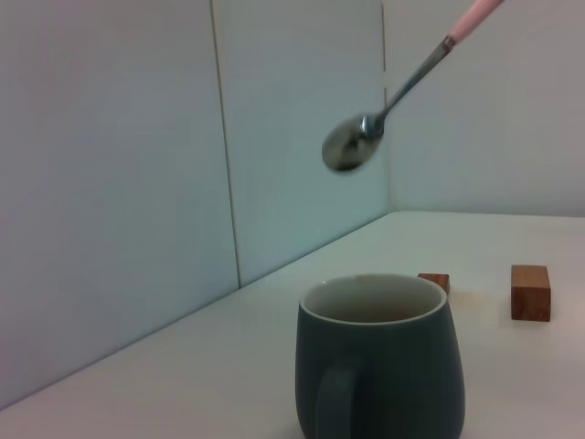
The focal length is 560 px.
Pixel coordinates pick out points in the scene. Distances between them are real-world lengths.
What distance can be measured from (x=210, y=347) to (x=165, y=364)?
0.04 meters

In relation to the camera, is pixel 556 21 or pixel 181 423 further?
pixel 556 21

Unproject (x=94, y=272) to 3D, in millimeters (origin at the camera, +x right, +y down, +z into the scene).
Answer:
(-161, 42, 470)

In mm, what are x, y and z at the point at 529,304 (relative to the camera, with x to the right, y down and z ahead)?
(208, 70, 480)

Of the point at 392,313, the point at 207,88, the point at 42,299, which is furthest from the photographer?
the point at 207,88

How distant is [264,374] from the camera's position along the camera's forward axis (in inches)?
17.15

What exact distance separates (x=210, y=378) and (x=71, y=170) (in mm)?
197

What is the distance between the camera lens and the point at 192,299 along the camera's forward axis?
22.49 inches

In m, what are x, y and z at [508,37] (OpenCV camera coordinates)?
(0.321, -0.267, 0.812)

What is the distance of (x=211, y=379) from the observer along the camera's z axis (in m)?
0.44

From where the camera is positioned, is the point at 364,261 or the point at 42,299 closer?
the point at 42,299

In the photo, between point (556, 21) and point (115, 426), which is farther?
point (556, 21)

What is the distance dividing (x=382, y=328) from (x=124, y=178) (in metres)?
0.29

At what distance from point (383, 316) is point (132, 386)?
0.21m

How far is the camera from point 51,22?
415 mm

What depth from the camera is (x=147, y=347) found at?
502 millimetres

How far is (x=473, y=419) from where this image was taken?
0.35m

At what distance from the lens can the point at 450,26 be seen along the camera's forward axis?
84.3 cm

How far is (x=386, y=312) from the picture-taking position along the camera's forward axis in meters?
0.34

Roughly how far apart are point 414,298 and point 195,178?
0.969 feet

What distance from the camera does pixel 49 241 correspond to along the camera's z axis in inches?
17.05

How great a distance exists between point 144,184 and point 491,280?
36.5 cm

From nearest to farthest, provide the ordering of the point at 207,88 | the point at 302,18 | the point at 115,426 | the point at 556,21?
the point at 115,426, the point at 207,88, the point at 302,18, the point at 556,21
